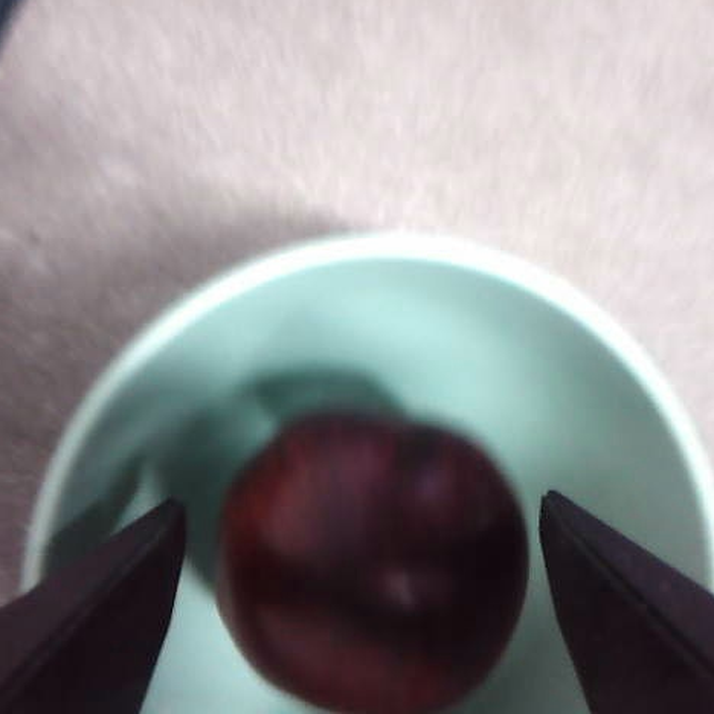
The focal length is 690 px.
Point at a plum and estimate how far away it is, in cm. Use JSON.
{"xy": [377, 554], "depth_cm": 11.7}
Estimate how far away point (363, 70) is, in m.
0.188
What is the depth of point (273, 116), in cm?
18.3
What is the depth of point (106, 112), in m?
0.178
